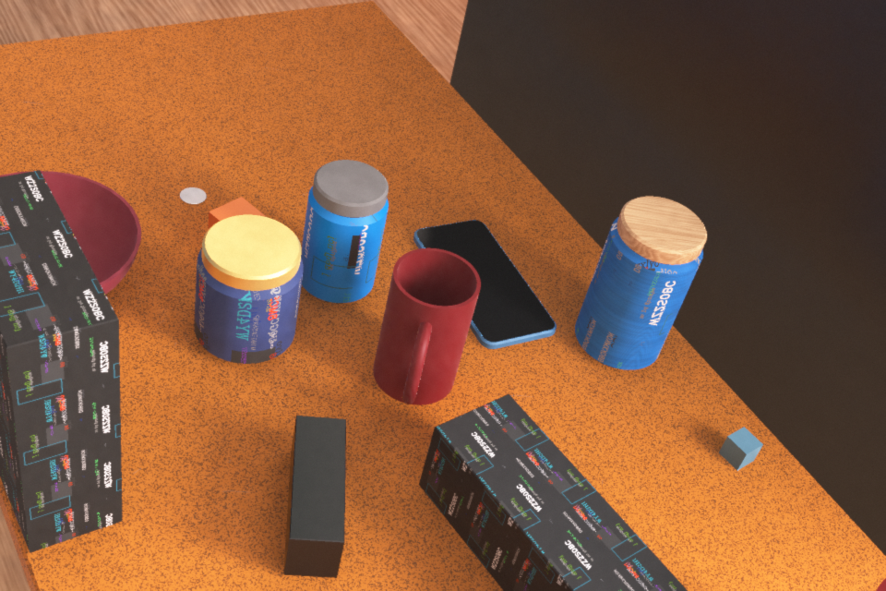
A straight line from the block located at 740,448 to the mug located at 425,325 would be twenty-eight centimetres long.
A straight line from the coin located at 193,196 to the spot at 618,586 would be fifty-four centimetres long.
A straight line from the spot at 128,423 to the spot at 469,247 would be thirty-six centimetres long.
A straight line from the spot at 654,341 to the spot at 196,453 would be thirty-nine centimetres long.
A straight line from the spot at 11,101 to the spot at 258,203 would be twenty-seven centimetres long.
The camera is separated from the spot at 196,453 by eighty-two centimetres.
